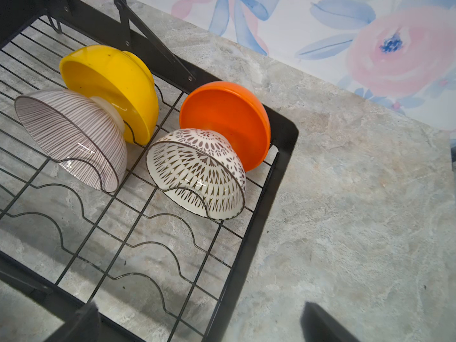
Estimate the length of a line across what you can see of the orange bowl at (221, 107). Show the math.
True size ≈ 10.2 cm
Edge pixels: (191, 93), (269, 145)
Size in pixels = √((269 - 191)² + (145 - 93)²) = 94 px
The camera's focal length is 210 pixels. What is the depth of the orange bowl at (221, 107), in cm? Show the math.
Depth = focal length · true size / size in pixels = 210 · 10.2 / 94 = 22.8 cm
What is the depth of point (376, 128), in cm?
37.9
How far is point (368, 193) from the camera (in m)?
0.337
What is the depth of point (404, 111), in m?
0.397
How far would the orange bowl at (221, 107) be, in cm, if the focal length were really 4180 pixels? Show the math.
Depth = focal length · true size / size in pixels = 4180 · 10.2 / 94 = 453.6 cm
